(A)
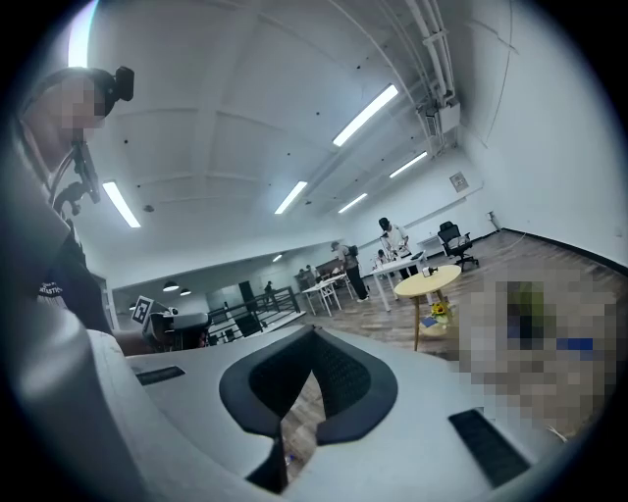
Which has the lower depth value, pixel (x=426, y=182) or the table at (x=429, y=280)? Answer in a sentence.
Comparing pixel (x=426, y=182) and the table at (x=429, y=280), the smaller distance from the camera belongs to the table at (x=429, y=280).
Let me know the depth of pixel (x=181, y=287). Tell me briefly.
In camera coordinates, pixel (x=181, y=287) has a depth of 6.44 m.
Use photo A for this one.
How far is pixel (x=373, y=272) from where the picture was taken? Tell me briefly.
The scene depth at pixel (x=373, y=272) is 2.62 m.
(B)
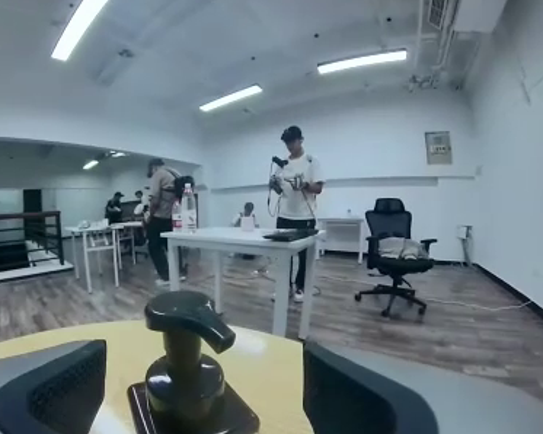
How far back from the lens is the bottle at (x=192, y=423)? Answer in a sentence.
The camera sees the bottle at (x=192, y=423) at a depth of 0.10 m.
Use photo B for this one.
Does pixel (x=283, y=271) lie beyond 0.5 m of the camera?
Yes.
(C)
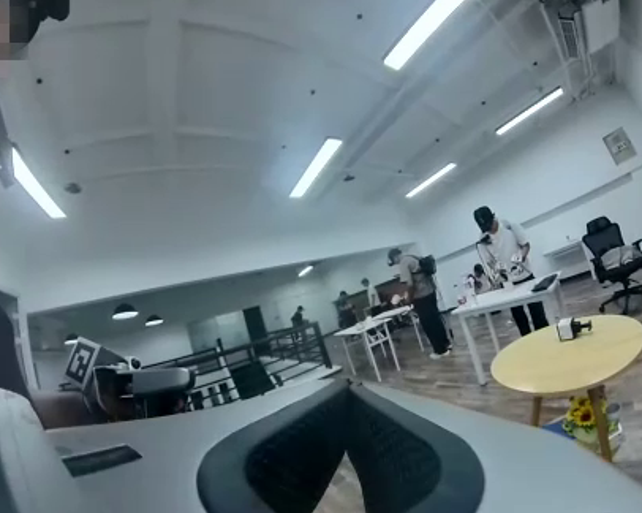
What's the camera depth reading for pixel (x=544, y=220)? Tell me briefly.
The scene depth at pixel (x=544, y=220) is 3.74 m.
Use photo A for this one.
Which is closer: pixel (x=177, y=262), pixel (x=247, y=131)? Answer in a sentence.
In the comparison between pixel (x=177, y=262) and pixel (x=247, y=131), the closer to the camera is pixel (x=247, y=131).
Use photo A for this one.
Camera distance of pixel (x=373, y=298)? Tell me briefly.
Along the camera's viewing axis, pixel (x=373, y=298) is 3.59 m out.
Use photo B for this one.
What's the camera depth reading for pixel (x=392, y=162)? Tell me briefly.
Measured from the camera, pixel (x=392, y=162) is 4.22 m away.
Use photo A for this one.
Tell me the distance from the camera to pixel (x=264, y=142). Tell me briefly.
Along the camera's viewing axis, pixel (x=264, y=142) is 2.61 m out.
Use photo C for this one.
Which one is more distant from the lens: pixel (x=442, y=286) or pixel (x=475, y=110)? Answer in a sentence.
Of pixel (x=442, y=286) and pixel (x=475, y=110), the one farther from the camera is pixel (x=442, y=286).
